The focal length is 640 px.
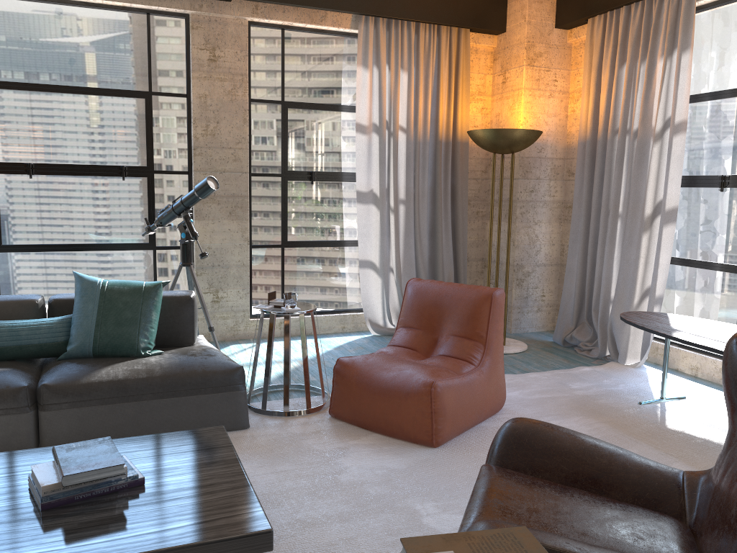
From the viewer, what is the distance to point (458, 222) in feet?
19.6

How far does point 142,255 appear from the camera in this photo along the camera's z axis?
5280 millimetres

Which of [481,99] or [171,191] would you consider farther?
[481,99]

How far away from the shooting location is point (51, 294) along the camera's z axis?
199 inches

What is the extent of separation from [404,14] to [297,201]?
1877 mm

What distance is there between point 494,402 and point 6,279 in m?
3.80

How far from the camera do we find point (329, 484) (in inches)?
113

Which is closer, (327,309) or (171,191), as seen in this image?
(171,191)

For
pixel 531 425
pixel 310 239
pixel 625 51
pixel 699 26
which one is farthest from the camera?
pixel 310 239

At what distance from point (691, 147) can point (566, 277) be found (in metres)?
1.51

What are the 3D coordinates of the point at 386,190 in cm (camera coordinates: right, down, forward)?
(16, -79, 584)

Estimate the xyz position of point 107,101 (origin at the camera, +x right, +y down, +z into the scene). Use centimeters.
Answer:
(-206, -138, 503)

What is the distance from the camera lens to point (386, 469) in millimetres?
3056

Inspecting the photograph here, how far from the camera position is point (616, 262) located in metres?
5.09

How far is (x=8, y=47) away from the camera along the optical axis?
4.73 metres

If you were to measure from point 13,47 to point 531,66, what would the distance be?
166 inches

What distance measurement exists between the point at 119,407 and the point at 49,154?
103 inches

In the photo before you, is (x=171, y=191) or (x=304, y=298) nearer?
(x=171, y=191)

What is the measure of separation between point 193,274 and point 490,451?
3117 mm

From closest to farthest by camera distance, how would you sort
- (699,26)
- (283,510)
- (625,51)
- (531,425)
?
(531,425), (283,510), (699,26), (625,51)

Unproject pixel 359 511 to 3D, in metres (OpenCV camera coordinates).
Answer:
(-0.04, 0.97, 2.63)

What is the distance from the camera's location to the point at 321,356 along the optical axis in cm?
509

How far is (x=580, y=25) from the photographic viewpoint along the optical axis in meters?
5.66
